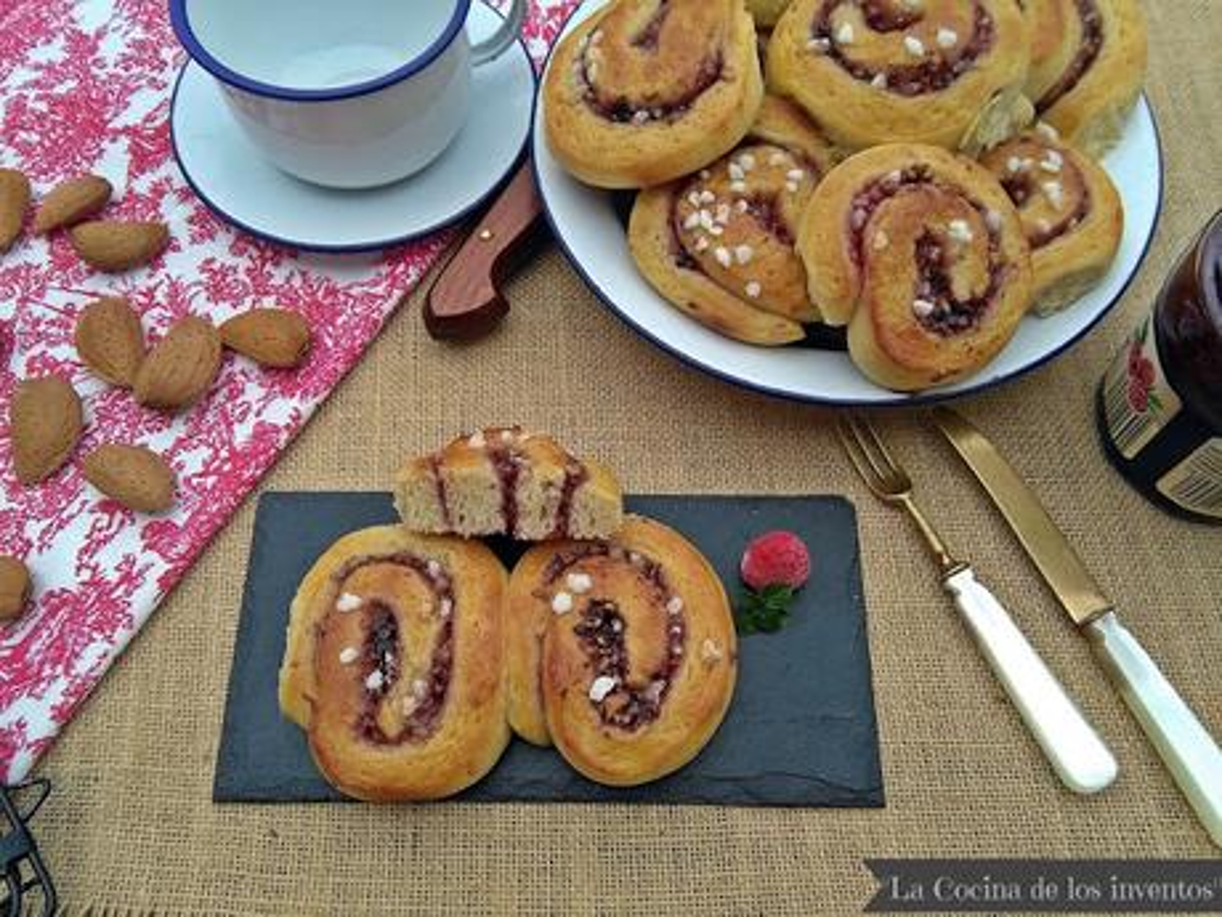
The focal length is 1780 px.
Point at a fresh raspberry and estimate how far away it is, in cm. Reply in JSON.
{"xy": [777, 562], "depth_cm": 58.9}
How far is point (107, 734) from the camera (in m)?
0.58
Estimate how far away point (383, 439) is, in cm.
63.9
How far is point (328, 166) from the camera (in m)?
0.65
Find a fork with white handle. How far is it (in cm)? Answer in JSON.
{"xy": [992, 628], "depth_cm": 59.0}
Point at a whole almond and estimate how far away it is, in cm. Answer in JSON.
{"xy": [43, 426], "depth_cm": 62.1}
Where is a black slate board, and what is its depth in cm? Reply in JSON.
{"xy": [739, 764], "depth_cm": 56.9}
